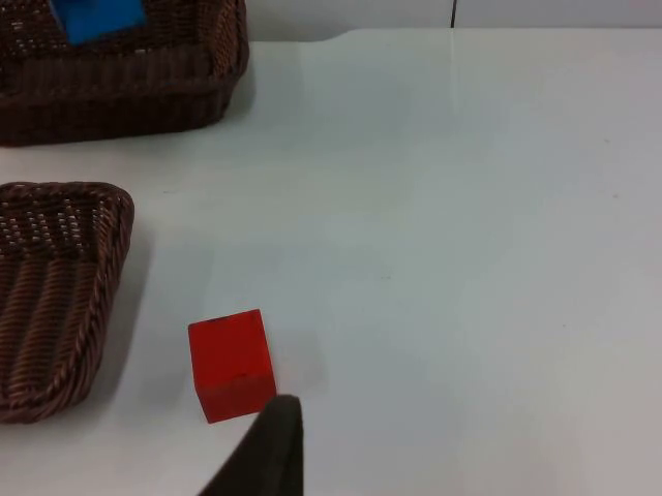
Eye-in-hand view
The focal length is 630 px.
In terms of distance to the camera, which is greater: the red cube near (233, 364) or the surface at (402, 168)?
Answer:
The surface at (402, 168)
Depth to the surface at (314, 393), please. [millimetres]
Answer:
431 millimetres
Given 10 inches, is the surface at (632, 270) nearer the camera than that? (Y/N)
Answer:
N
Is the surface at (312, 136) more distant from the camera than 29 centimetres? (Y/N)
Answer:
Y
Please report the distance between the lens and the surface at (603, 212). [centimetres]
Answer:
53.0 centimetres
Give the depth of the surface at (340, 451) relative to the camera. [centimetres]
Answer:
40.4 centimetres
